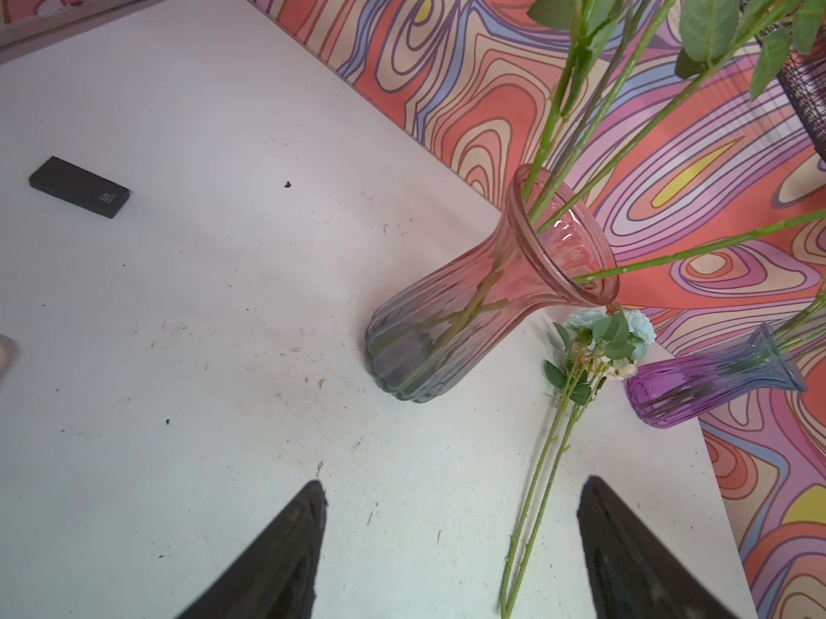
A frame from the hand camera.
Do you know how far the fingertips are from the pink vase near (442, 323)? Tell me briefly.
=> I'd put it at 18 cm.
